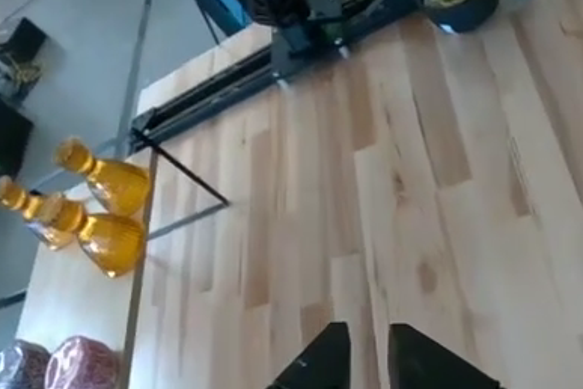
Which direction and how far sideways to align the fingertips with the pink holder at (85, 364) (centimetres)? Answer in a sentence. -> The horizontal offset in the image from the tool tip to the pink holder at (85, 364) is 21.8cm to the left.
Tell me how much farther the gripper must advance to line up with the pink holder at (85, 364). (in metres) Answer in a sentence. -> For the fingertips to be even with the pink holder at (85, 364), the arm must advance 0.274m.
